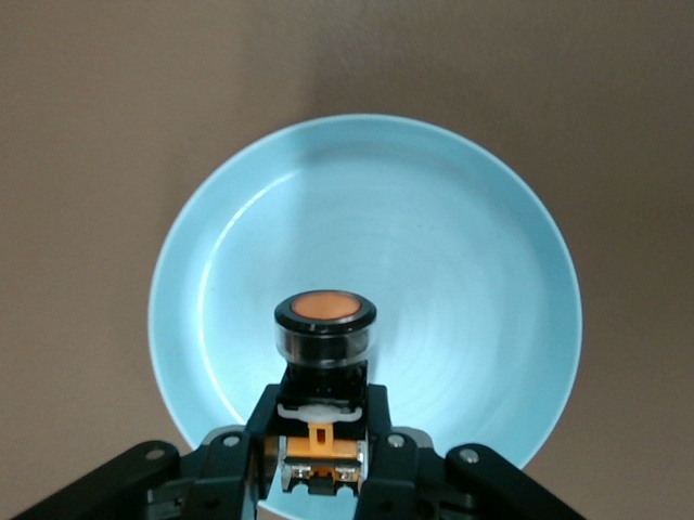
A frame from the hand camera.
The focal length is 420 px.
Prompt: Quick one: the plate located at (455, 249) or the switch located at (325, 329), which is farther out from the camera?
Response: plate

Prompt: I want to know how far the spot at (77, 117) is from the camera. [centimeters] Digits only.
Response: 19.0

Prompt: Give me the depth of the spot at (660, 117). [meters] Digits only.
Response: 0.183

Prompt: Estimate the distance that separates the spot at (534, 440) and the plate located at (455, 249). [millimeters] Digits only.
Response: 92

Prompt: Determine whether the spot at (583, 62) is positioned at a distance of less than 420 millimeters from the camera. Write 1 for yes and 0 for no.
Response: 1

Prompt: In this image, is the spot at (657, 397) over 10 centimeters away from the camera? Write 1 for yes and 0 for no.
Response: 1

